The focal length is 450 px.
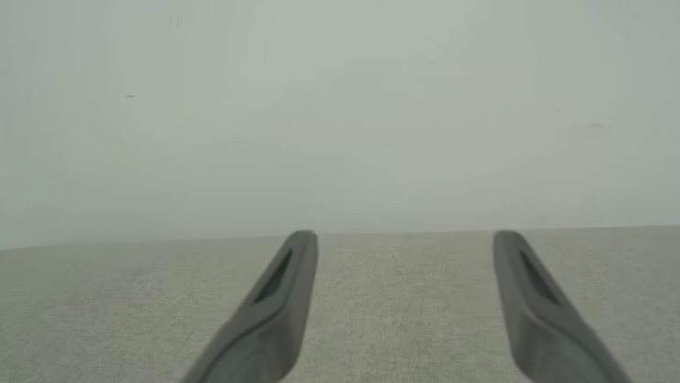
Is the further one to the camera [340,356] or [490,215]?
[490,215]

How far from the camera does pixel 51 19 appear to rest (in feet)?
2.304

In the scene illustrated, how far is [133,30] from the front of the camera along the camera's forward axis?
67.3 centimetres

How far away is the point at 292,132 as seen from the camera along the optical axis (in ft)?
2.173

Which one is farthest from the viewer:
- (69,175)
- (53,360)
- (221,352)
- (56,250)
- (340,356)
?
(69,175)

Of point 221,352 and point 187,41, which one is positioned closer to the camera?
point 221,352

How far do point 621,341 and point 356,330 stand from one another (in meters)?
0.185

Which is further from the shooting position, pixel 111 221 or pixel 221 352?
pixel 111 221

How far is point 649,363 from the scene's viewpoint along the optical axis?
0.825 ft

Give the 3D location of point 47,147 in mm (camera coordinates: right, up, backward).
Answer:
(-473, 70, -789)

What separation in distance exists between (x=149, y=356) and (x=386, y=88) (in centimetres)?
42.1

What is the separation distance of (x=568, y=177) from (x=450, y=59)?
0.743ft

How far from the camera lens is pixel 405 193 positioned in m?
0.650

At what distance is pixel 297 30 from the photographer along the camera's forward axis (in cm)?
61.0

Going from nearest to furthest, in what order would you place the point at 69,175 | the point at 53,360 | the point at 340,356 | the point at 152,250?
1. the point at 340,356
2. the point at 53,360
3. the point at 152,250
4. the point at 69,175

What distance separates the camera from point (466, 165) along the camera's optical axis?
2.007ft

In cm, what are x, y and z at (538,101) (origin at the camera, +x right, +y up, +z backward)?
(25.7, 11.9, -55.7)

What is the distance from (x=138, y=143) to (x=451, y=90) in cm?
48.4

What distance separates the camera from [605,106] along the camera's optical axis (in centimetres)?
53.6

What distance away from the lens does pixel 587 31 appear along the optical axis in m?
0.515

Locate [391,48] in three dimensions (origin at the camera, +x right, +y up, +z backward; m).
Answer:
(0.068, 0.185, -0.585)

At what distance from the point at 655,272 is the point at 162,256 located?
49.9cm

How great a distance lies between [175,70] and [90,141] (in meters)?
0.201
